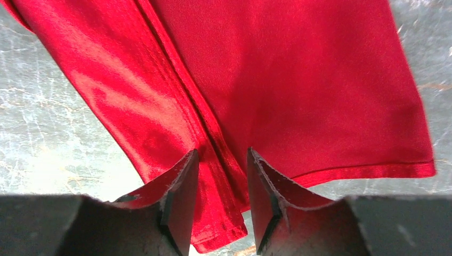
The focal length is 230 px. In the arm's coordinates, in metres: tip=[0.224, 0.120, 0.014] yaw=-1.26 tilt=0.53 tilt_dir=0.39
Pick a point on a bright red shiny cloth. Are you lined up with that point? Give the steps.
Bright red shiny cloth: pixel (220, 77)
Where the gripper would land: (222, 152)
Error right in the image: about -0.001 m
Error up in the image: about 0.049 m
Image right, in the arm's axes = (cos(yaw), sin(yaw)) = (cos(-1.26), sin(-1.26)) = (0.306, -0.952)
Image up, in the arm's axes = (-sin(yaw), cos(yaw)) = (0.952, 0.306)
Move = error right * image right + error up * image up = -0.001 * (0.306, -0.952) + 0.049 * (0.952, 0.306) = (0.046, 0.016) m
Target = tip + move = (0.224, 0.120) + (0.046, 0.016) = (0.270, 0.136) m
Distance to move = sqrt(0.046^2 + 0.016^2) = 0.049 m
Lined up (within 0.02 m)? 0.049 >= 0.02, so no
